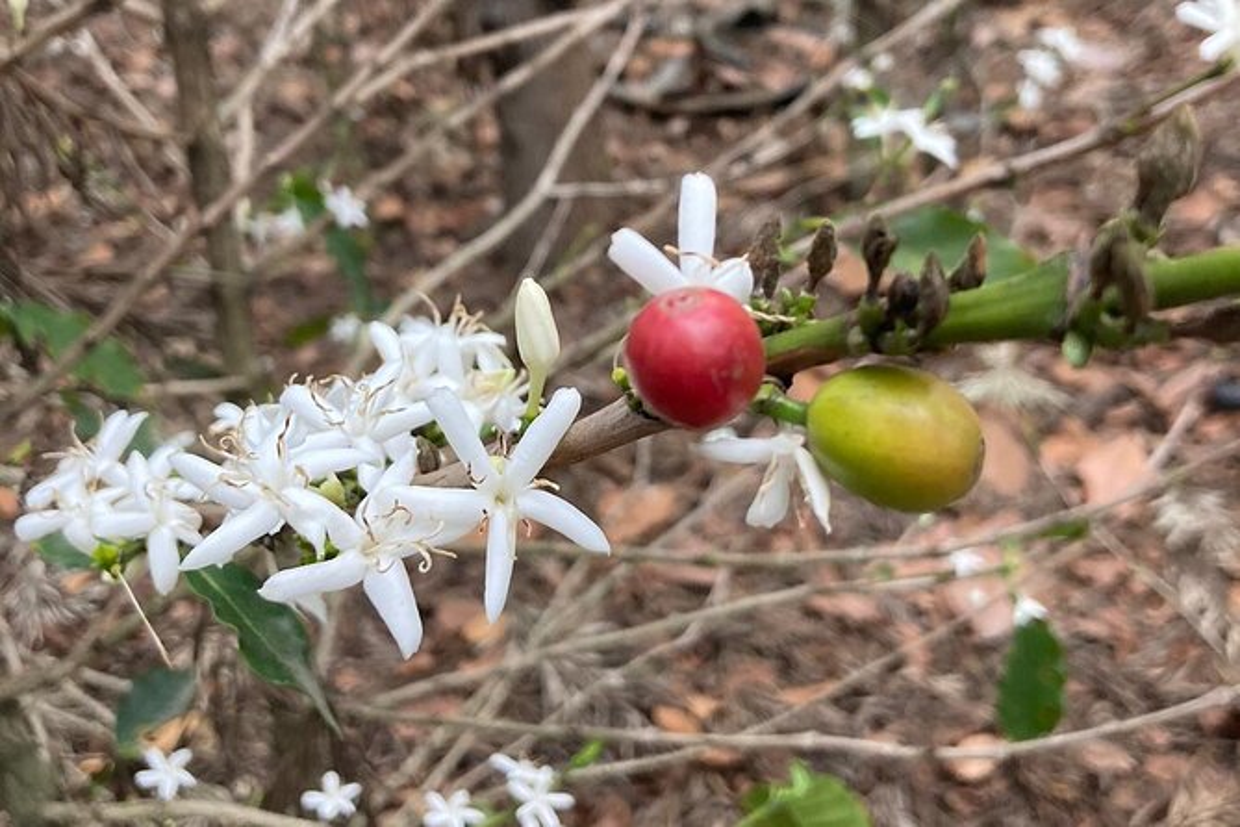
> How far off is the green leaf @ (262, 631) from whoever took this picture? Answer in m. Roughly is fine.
0.24 m
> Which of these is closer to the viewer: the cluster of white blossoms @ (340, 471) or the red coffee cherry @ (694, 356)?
the red coffee cherry
